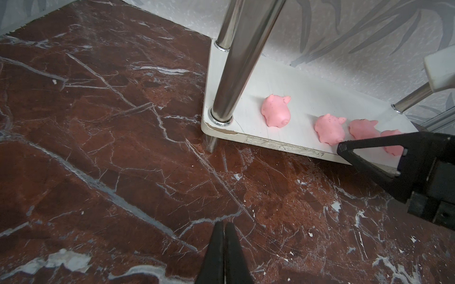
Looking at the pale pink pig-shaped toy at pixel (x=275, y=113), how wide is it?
1.4 in.
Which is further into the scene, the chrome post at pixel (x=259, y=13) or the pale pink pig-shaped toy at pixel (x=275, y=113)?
The pale pink pig-shaped toy.
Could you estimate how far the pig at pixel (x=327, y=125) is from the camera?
8.6 in.
